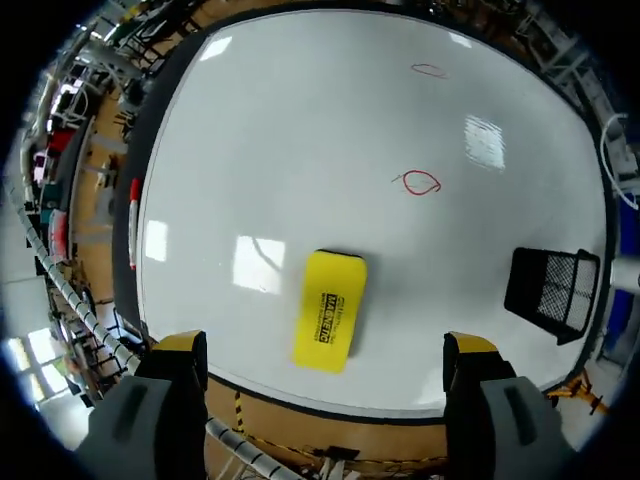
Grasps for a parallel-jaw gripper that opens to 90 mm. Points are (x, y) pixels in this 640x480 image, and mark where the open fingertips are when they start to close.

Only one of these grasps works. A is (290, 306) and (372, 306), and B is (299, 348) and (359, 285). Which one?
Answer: A

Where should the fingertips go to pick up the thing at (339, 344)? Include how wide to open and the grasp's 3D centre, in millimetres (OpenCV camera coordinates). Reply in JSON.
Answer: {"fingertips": [[292, 302], [367, 318]], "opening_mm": 71, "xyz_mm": [4, 61, 187]}

